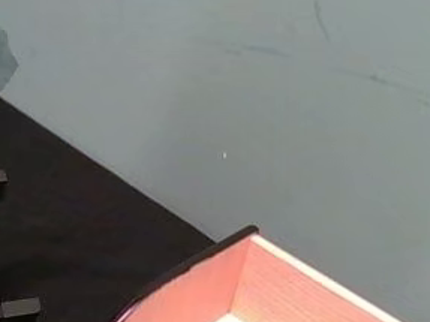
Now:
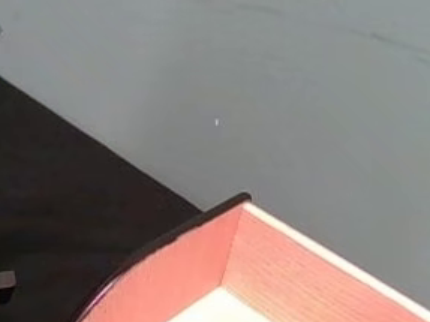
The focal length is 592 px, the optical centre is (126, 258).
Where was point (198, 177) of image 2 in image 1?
[207, 207]
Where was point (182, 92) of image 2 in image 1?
[191, 126]
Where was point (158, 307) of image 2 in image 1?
out of view
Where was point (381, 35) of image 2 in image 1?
[380, 76]
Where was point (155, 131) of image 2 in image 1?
[165, 162]
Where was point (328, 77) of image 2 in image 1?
[331, 114]
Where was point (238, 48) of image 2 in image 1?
[246, 86]
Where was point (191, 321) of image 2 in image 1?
out of view
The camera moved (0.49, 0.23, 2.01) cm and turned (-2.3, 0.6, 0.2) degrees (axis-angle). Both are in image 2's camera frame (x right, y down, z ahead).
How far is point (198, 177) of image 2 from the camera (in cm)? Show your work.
Same point in image 1: (207, 207)
Lens distortion: small
Corrected for the turn = (207, 207) rotated by (2.3, -0.6, -0.2) degrees = (201, 183)
Shift in y = 183 - 177 = 6 px, too small to triangulate
Estimated depth ~ 50.5 cm
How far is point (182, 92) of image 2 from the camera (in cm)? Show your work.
Same point in image 1: (191, 126)
Lens distortion: small
Corrected for the turn = (191, 126) rotated by (2.3, -0.6, -0.2) degrees = (185, 101)
Shift in y = 101 - 92 = 9 px, too small to triangulate
Estimated depth ~ 48.1 cm
